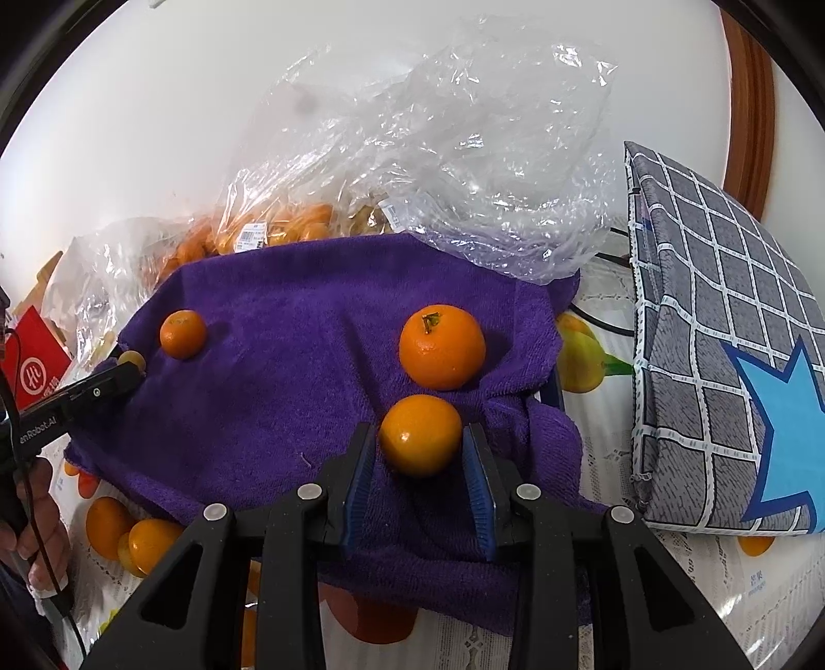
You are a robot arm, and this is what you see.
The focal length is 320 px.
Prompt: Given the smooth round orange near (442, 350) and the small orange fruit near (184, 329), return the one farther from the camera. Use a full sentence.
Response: Out of the smooth round orange near (442, 350) and the small orange fruit near (184, 329), the one further from the camera is the small orange fruit.

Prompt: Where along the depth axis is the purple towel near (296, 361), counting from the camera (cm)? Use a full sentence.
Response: The purple towel near (296, 361) lies at roughly 18.7 cm from the camera.

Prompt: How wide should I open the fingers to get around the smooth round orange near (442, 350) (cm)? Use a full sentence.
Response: The smooth round orange near (442, 350) has a width of 4.1 cm.

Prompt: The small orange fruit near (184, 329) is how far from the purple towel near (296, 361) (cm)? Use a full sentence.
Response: Going straight from the purple towel near (296, 361) to the small orange fruit near (184, 329) covers 10.2 cm.

